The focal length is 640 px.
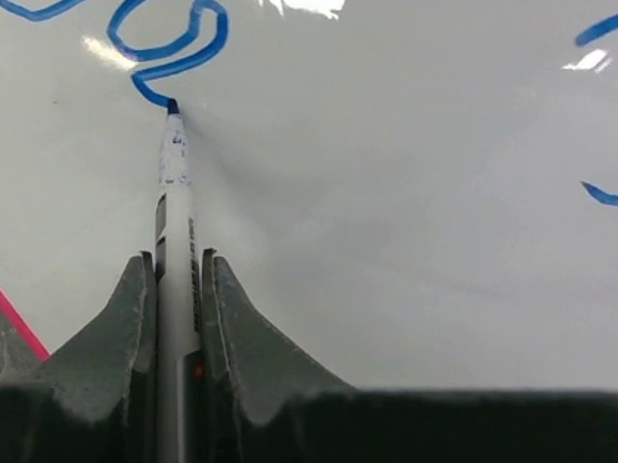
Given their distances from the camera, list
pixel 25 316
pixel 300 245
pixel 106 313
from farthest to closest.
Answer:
pixel 25 316
pixel 300 245
pixel 106 313

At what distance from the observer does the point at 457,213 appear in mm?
176

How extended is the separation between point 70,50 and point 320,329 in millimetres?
114

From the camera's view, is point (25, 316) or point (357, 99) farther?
point (25, 316)

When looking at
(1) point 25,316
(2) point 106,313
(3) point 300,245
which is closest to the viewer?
(2) point 106,313

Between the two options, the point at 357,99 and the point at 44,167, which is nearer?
the point at 357,99

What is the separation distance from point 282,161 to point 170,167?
0.04 metres

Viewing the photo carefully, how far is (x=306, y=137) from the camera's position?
17.3 cm

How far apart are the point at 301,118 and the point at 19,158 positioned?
0.315 feet

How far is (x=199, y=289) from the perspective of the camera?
0.376 feet

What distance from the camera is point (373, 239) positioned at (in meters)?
0.18

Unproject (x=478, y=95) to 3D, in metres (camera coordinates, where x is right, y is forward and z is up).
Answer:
(0.039, 0.159, 0.033)

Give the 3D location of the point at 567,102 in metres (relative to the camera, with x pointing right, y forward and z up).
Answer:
(0.058, 0.157, 0.030)

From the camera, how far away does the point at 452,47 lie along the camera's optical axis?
155 mm

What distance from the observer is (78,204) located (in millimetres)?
200

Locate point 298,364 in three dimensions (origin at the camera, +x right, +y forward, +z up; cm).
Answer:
(-0.2, 8.4, -1.7)

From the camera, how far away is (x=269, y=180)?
0.597ft

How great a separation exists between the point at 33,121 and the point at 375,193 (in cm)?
10.7

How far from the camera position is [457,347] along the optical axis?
19.7 cm

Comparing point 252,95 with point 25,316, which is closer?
point 252,95

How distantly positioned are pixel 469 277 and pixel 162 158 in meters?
0.09

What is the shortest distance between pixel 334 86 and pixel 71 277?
11.8 cm

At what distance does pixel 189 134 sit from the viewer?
0.589 ft
